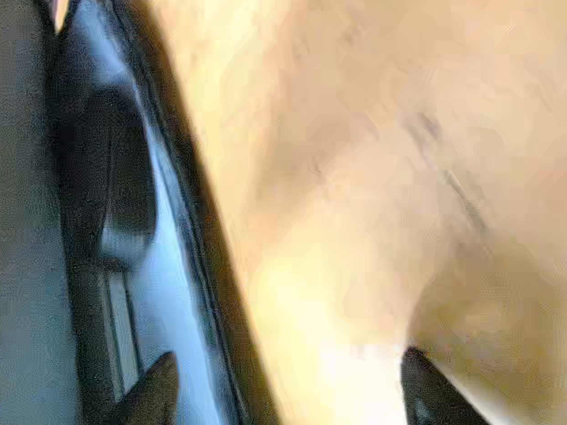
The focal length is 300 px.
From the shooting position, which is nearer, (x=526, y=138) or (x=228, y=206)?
(x=526, y=138)

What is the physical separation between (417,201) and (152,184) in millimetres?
127

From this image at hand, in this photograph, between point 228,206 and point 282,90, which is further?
point 228,206

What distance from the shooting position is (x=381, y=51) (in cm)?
9.5

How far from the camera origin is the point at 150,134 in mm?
148

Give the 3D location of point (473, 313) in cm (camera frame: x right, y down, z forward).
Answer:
(5.5, 2.7, 9.1)

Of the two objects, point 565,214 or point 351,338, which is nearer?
point 565,214

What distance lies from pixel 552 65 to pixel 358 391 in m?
0.110

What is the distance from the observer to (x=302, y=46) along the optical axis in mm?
111

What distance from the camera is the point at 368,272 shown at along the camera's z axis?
10.8cm

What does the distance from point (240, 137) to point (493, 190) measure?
0.096 m

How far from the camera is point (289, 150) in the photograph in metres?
0.121

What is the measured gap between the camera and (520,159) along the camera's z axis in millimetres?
80

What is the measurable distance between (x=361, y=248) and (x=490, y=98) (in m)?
0.056

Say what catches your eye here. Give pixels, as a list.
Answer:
- mouse (120, 178)

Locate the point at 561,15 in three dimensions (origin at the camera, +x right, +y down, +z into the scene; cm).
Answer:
(6.5, -4.3, 7.1)

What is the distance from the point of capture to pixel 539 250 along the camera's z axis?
0.080 m

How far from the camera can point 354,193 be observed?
0.107 meters
